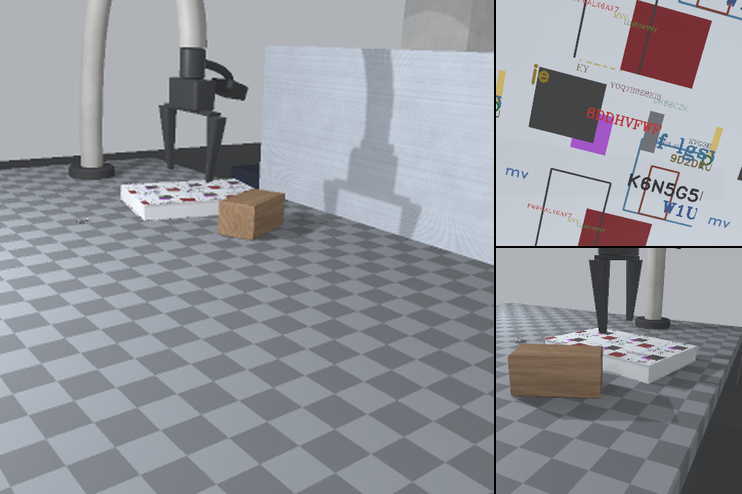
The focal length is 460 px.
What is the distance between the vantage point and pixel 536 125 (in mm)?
161

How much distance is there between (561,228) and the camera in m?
0.172

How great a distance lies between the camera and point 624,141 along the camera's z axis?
0.524 feet

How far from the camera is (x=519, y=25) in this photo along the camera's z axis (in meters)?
0.152

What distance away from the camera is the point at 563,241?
0.568ft

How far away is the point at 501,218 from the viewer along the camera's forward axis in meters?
0.173

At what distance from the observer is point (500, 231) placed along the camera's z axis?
0.572ft
